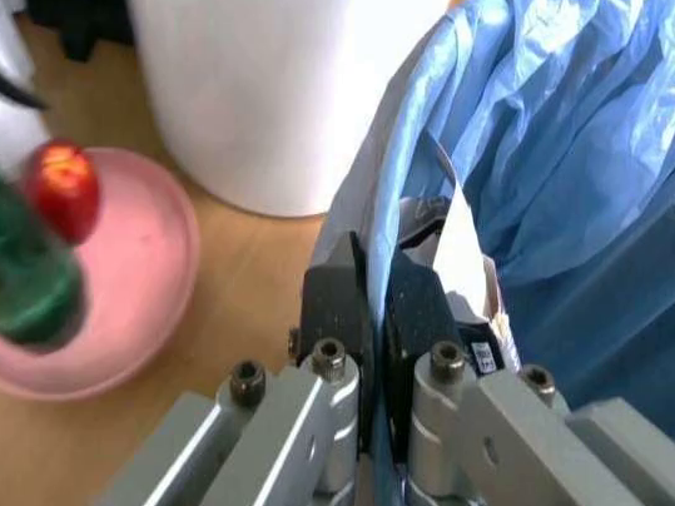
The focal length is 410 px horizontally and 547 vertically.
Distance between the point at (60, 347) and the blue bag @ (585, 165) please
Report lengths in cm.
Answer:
40.3 cm
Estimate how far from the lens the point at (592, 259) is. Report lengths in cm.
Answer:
22.0 cm
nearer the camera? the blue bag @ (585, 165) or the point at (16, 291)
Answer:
the blue bag @ (585, 165)
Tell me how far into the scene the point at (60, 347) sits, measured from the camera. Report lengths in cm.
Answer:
34.9 cm
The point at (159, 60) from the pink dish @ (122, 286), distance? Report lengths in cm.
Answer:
16.8 cm
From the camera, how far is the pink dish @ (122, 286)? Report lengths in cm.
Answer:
38.8 cm
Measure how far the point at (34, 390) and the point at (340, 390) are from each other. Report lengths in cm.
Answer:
35.3 cm
